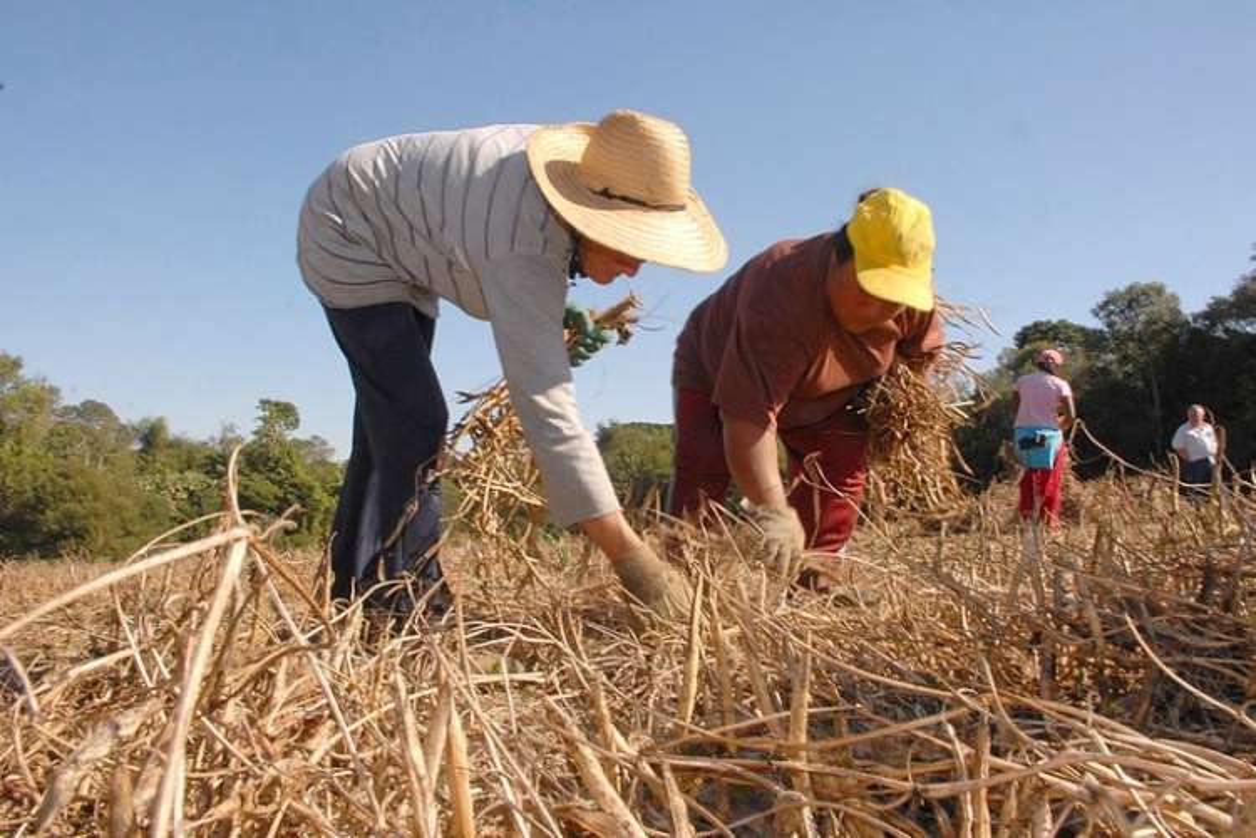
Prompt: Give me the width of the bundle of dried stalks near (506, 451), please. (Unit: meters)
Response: 0.223m, roughly.

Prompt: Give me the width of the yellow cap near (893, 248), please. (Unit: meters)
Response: 0.168m, roughly.

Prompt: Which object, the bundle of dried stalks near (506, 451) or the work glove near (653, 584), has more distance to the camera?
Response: It's the bundle of dried stalks.

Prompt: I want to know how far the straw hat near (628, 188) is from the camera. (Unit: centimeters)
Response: 262.8cm from the camera.

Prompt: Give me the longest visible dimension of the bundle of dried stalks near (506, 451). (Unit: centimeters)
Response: Probably 64.9cm.

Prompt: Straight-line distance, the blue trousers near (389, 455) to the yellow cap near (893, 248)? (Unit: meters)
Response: Estimated: 1.139m.

